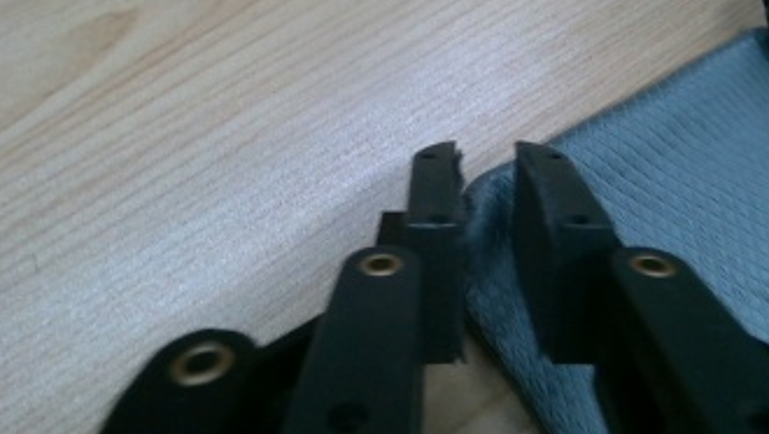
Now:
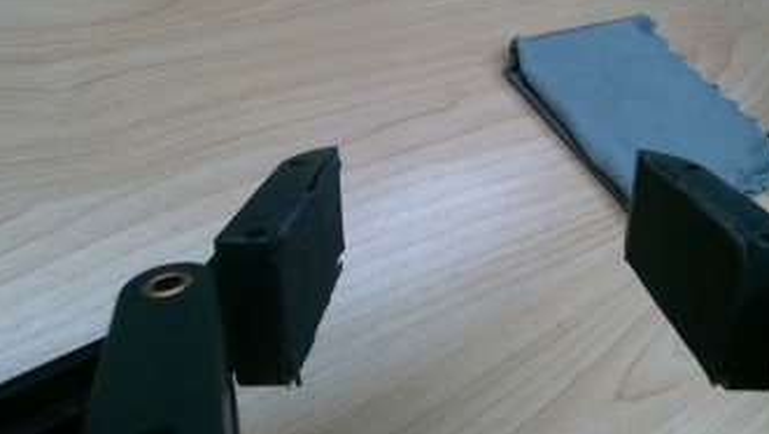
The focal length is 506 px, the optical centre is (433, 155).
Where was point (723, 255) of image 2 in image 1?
on the gripper
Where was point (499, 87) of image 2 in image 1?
hidden
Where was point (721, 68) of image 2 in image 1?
out of view
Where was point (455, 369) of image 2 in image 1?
out of view
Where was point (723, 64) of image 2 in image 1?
out of view
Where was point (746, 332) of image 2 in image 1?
on the gripper
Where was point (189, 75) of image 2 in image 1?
out of view
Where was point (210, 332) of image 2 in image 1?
on the gripper
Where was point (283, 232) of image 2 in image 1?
on the gripper
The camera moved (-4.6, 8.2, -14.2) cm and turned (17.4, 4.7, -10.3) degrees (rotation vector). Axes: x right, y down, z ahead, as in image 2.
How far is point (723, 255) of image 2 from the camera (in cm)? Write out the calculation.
In image 1: it moves with the camera, so can't triangulate
Depth ≈ 7.0 cm
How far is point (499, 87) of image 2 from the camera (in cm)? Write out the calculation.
In image 1: hidden, so can't triangulate
Depth ≈ 24.0 cm
